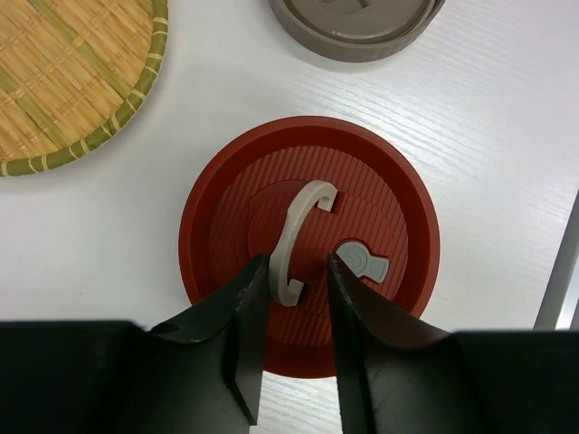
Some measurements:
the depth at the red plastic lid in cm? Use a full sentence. In this image, the depth of the red plastic lid is roughly 15.9 centimetres.
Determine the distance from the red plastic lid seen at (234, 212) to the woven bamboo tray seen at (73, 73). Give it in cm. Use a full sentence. distance from the red plastic lid seen at (234, 212) to the woven bamboo tray seen at (73, 73) is roughly 13.8 centimetres
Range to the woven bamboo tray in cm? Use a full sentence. From the viewpoint of this photo, the woven bamboo tray is 20.4 centimetres away.
